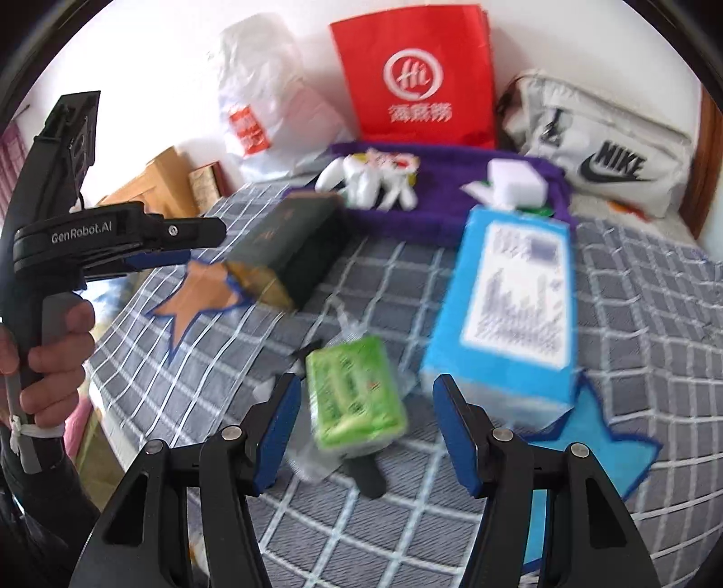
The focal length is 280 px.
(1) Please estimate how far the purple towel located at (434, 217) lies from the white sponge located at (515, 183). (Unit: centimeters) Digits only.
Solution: 10.6
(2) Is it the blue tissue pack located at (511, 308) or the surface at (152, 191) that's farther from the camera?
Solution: surface at (152, 191)
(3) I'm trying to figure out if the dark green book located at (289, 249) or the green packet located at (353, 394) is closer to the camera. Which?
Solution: green packet
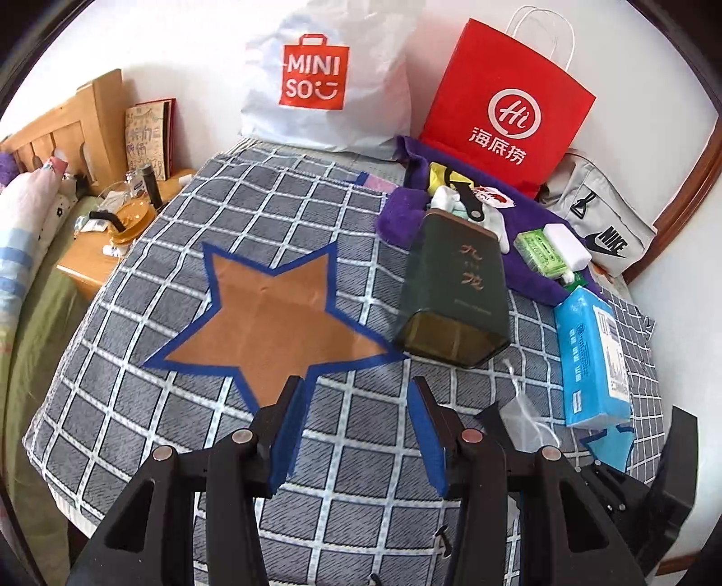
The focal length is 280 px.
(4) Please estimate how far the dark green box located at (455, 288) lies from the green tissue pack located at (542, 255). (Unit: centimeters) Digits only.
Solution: 22.0
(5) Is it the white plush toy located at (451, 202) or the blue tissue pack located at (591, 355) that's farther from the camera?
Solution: white plush toy
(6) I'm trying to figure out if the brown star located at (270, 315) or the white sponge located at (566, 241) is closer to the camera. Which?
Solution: brown star
